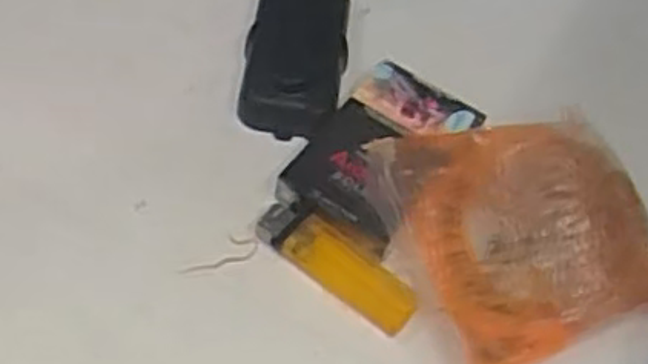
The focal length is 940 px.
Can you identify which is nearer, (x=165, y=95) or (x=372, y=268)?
(x=372, y=268)

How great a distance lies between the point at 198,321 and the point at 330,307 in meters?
0.059

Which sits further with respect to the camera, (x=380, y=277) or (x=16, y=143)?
(x=16, y=143)

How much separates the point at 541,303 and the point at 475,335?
0.034 meters

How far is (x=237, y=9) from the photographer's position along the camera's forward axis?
20.39 inches

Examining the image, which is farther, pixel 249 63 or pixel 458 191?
pixel 249 63

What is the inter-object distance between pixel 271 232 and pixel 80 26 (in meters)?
0.175

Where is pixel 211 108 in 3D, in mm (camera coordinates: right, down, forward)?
(-58, -38, 482)

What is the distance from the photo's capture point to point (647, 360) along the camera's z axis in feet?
1.361

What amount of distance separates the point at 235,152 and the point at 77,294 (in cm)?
10.5

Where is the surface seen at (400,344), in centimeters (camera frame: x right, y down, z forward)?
(3.3, 7.1, 41.3)

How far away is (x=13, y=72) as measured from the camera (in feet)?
1.633

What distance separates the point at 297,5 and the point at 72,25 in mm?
126

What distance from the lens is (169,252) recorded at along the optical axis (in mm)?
432

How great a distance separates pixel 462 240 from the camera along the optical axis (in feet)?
1.415

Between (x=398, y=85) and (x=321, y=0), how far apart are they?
6.8 cm

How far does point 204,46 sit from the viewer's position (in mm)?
506

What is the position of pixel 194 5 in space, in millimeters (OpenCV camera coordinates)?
(-73, -100, 525)

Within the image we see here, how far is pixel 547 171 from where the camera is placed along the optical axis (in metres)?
0.439

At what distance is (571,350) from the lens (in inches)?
16.32

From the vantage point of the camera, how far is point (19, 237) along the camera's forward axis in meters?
0.430
